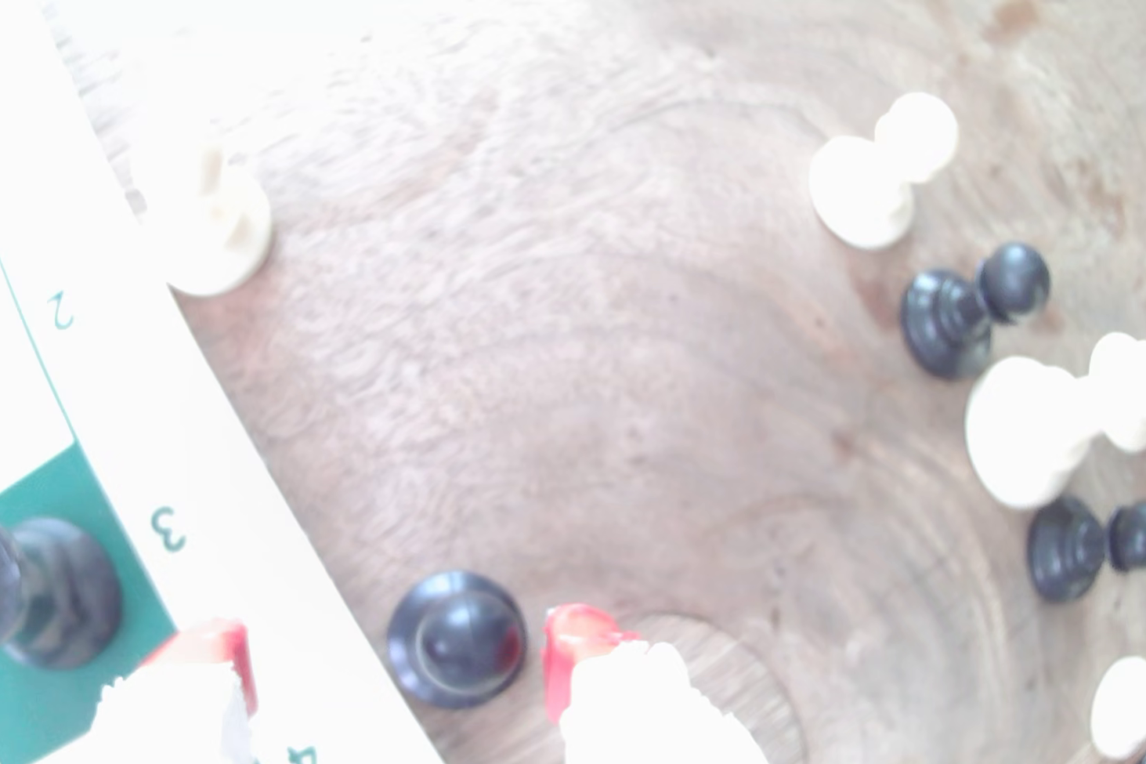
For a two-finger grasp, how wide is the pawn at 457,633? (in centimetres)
1.6 centimeters
